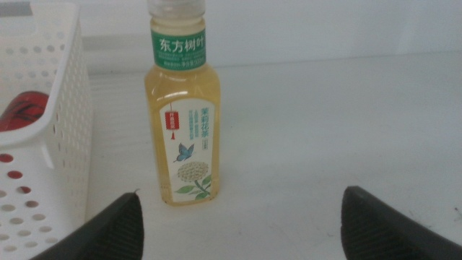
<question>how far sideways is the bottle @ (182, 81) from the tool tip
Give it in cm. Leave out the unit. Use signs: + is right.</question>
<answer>-4.1</answer>
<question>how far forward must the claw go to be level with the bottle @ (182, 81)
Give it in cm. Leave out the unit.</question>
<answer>14.3</answer>
